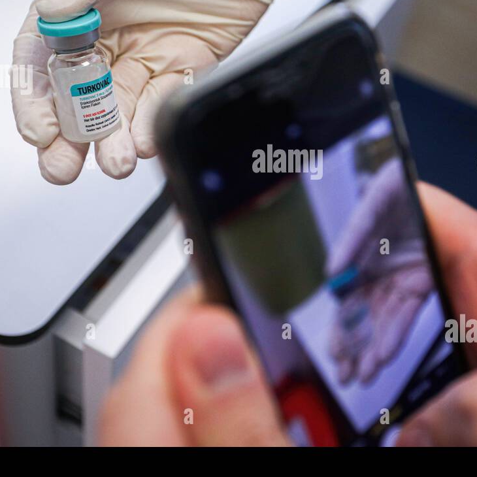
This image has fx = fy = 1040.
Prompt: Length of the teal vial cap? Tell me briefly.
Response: Maybe 2 cm.

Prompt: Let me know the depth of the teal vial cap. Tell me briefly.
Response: Close to 35 cm.

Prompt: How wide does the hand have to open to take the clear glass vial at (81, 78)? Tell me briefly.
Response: About 2 cm across.

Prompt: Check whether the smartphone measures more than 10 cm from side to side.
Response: No.

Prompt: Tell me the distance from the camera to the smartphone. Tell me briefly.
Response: Its depth is about 29 cm.

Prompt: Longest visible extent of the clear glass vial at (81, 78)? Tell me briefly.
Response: My estimate is 4 cm.

